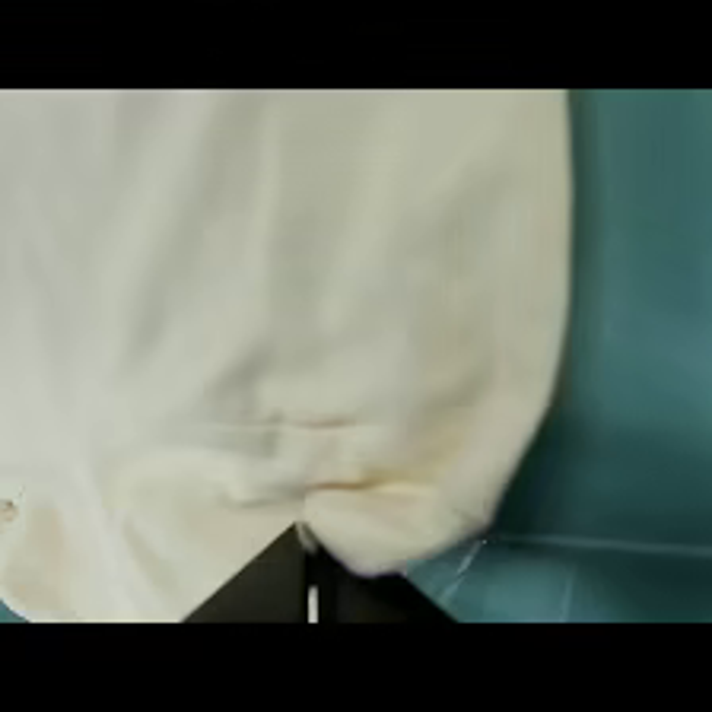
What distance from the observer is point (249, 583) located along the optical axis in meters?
0.148

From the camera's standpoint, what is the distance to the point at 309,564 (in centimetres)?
16.7

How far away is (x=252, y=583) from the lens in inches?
5.84

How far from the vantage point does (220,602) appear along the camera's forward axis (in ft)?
0.455

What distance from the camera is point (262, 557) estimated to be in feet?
0.530

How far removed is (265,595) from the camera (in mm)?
142

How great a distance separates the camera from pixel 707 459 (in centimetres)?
11.2

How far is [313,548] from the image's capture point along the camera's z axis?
0.169 m

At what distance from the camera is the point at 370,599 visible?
141mm
